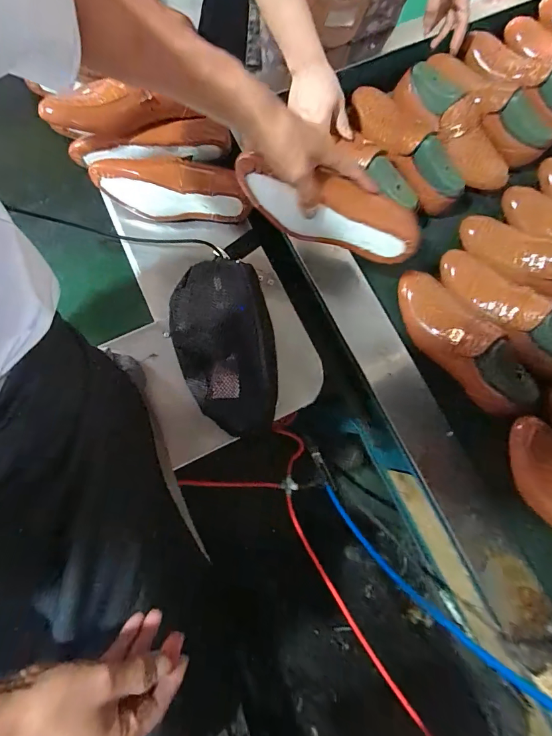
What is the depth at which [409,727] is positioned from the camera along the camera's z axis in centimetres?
117.7

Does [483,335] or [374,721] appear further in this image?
[374,721]

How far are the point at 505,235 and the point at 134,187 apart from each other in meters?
0.613

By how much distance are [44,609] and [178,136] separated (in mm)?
648

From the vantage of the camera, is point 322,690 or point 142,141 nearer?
point 142,141

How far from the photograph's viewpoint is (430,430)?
0.638 m

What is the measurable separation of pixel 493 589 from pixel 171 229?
0.733 meters

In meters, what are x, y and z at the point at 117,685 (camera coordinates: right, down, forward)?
(-0.137, 0.265, 0.345)

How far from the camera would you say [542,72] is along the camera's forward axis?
68.2 centimetres

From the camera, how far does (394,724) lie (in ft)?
3.871

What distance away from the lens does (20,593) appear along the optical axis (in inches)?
16.53

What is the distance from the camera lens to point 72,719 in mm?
321

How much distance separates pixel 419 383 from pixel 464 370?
6.7 centimetres

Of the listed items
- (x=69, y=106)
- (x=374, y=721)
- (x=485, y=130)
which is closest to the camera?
(x=69, y=106)

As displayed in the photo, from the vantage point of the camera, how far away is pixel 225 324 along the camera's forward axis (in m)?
0.538

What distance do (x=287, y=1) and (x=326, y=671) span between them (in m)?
1.580

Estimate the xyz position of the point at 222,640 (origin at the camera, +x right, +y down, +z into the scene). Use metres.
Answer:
(-0.176, 0.828, 1.277)

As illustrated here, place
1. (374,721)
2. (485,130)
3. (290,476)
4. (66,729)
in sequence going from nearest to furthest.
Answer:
1. (66,729)
2. (485,130)
3. (290,476)
4. (374,721)

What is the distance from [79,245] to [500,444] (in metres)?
0.730

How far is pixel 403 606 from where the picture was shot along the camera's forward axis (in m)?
1.206

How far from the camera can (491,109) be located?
668mm

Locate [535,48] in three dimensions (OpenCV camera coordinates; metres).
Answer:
(0.500, -0.627, 0.749)

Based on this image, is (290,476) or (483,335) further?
(290,476)
